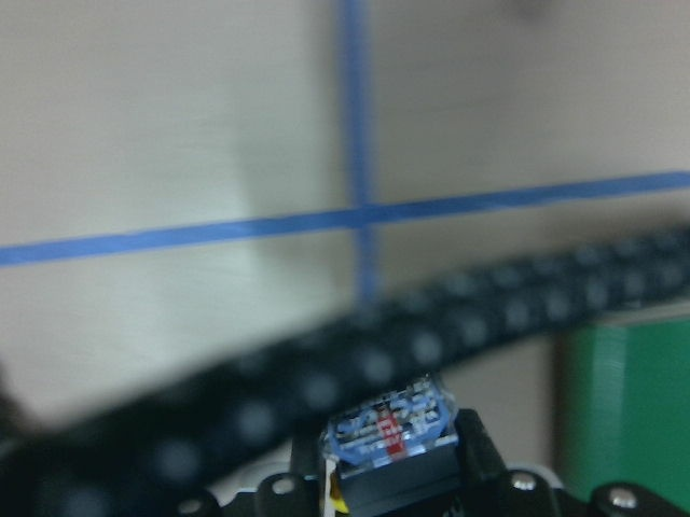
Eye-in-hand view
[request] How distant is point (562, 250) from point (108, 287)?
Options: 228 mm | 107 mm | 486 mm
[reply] 228 mm
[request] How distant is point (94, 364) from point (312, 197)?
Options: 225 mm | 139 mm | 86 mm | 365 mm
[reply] 139 mm
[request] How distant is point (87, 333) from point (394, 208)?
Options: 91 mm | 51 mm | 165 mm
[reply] 165 mm
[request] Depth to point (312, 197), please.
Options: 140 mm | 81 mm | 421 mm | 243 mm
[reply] 243 mm
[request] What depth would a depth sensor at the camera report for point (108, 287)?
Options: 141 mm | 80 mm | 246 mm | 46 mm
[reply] 246 mm
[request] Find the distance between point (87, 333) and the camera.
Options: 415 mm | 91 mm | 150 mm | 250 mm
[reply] 250 mm
